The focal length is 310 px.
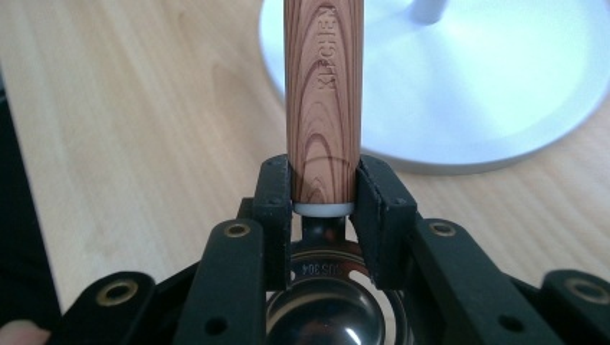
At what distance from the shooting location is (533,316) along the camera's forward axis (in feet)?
0.16

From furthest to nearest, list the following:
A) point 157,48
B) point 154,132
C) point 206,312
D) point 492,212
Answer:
point 157,48, point 154,132, point 492,212, point 206,312

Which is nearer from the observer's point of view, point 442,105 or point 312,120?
point 312,120

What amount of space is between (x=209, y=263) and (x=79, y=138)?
17.7 centimetres

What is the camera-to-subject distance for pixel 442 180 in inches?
6.33

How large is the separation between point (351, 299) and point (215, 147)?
0.406 ft

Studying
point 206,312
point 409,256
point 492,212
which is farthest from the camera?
point 492,212

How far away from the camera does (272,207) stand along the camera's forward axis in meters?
0.07

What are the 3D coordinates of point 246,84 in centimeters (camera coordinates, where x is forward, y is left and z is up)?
(19.4, 3.6, 5.5)

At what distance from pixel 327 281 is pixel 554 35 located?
19.8 cm

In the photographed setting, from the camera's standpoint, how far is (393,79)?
175 millimetres

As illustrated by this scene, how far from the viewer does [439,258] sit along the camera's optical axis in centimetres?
6.3

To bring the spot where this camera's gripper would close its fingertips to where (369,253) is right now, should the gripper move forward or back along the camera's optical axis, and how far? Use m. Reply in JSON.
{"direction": "back", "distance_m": 0.028}

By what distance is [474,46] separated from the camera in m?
0.18

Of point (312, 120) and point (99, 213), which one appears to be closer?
point (312, 120)

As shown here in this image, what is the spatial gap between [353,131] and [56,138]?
190mm

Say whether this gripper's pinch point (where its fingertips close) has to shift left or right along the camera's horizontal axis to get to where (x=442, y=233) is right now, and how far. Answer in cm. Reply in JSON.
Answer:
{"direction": "right", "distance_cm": 2.3}

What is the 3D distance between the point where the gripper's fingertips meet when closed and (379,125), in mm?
67

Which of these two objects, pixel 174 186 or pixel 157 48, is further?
pixel 157 48

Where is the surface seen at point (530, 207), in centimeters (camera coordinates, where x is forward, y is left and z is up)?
(15.2, -11.1, -1.7)

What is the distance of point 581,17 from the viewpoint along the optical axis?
0.593 feet

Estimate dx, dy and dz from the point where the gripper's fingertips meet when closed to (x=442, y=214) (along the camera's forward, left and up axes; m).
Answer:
(0.042, -0.059, -0.015)

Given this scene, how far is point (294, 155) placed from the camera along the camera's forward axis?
9.7 cm

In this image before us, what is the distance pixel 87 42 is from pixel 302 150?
0.21 metres

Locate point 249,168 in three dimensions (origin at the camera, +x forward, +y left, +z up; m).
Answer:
(0.172, 0.030, 0.002)

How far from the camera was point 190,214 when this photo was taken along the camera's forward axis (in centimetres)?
16.4

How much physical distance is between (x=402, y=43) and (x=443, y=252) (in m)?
0.15
